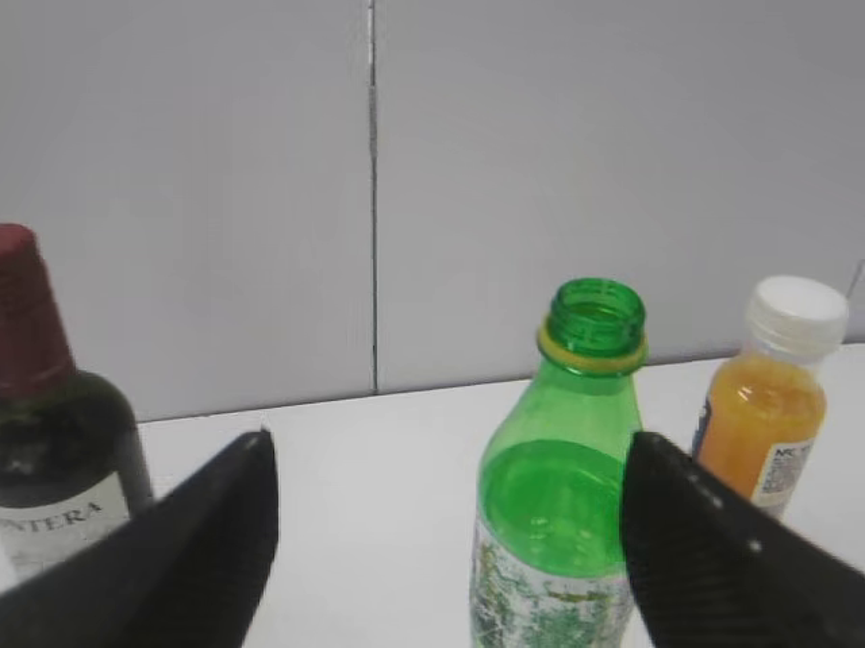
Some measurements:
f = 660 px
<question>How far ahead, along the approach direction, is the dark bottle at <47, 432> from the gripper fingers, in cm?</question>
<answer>13.1</answer>
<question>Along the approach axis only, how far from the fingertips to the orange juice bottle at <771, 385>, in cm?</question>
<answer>19.0</answer>
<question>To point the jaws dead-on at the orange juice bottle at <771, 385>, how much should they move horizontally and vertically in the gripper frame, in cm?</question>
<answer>right: 15.9 and down: 7.8</answer>
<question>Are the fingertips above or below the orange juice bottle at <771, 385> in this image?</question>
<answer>below</answer>
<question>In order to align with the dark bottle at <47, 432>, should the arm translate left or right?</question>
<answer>left</answer>
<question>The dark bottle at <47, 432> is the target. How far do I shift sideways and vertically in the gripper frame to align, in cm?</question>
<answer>left: 15.8 and down: 6.9</answer>
